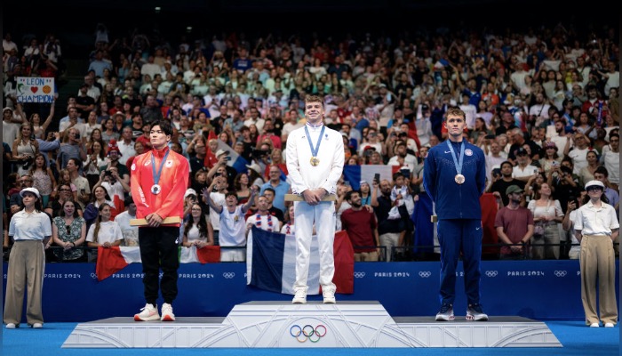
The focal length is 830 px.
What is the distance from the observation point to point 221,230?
1448 cm

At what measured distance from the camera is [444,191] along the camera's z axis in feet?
31.4

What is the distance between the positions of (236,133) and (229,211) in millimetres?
3897

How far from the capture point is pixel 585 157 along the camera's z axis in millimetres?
16922

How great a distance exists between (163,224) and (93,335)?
145 cm

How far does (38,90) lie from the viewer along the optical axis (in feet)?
62.5

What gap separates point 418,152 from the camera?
17.7m

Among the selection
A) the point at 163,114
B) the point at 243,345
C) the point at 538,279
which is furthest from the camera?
the point at 163,114

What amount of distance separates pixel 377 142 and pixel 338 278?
166 inches

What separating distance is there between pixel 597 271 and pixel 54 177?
1017cm

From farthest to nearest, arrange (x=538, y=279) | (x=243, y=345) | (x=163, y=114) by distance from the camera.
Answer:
1. (x=163, y=114)
2. (x=538, y=279)
3. (x=243, y=345)

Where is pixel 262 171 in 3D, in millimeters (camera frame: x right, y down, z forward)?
(-969, -133, 16688)

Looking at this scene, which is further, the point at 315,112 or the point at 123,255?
the point at 123,255

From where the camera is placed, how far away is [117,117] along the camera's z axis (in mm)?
18297

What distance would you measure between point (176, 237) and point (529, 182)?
8.14 meters

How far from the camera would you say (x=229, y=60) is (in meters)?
23.8

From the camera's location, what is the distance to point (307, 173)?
9.85 metres

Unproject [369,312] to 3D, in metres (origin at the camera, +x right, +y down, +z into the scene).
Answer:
(0.65, 1.50, 9.27)

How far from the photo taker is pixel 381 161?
53.6 ft

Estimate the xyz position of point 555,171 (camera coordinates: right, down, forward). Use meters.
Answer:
(4.65, -0.13, 15.84)

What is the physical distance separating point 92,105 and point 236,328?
11687 mm

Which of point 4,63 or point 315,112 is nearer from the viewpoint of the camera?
point 315,112

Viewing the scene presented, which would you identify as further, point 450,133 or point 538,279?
point 538,279
